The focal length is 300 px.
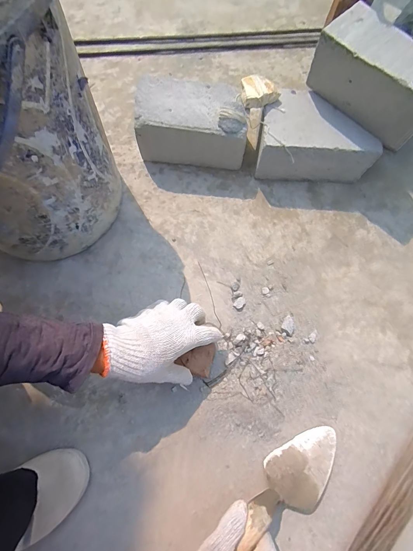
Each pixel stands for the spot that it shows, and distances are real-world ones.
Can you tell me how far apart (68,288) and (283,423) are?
1.390ft

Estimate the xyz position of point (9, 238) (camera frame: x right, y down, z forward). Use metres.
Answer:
(-0.285, -0.054, 0.437)

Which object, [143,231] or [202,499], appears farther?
[143,231]

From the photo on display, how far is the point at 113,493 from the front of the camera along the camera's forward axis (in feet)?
1.453

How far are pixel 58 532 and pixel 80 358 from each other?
30.2 centimetres

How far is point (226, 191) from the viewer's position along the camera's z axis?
1.936ft

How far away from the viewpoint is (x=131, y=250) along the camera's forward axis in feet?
1.817

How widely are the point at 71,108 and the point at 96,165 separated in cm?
10.0

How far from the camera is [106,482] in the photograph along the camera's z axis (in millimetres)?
446

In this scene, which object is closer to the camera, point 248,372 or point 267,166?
point 248,372

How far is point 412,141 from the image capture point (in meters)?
0.612

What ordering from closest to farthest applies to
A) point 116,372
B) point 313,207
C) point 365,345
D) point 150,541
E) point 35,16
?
point 35,16 → point 116,372 → point 150,541 → point 365,345 → point 313,207

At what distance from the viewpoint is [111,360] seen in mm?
339

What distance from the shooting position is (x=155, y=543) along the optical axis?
42.5 cm

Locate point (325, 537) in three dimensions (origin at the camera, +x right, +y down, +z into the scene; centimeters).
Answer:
(17.0, 37.4, 43.1)

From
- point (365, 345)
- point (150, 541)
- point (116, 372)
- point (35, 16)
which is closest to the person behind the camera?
point (35, 16)

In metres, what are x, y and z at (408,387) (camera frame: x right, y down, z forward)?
(0.332, 0.184, 0.495)

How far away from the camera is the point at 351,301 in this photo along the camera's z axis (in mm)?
533

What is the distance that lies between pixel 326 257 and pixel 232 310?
20.1 centimetres

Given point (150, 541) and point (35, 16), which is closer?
point (35, 16)

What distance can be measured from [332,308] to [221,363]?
21.8 centimetres

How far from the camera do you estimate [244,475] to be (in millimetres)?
450

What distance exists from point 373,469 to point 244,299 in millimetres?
321
